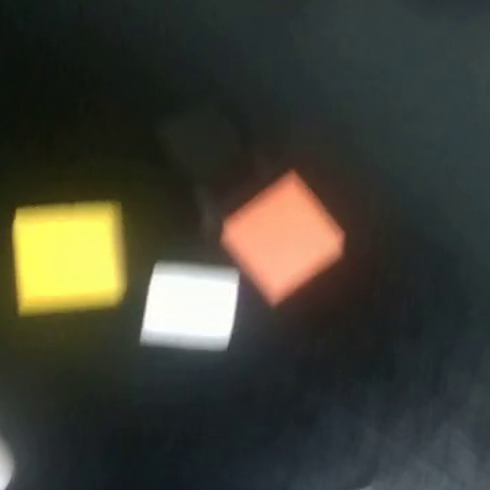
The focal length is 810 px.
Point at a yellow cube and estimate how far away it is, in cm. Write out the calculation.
Position in the image: (69, 254)
Edges: (65, 205), (73, 309)
Apparent span = sqrt((73 - 65)^2 + (309 - 205)^2) = 104 px
True span: about 4.1 cm
Distance from the camera = focal length * true span / apparent span = 810 * 4.1 / 104 = 31.9 cm
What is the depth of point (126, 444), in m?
0.325
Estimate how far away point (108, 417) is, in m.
0.324
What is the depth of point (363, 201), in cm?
35.5
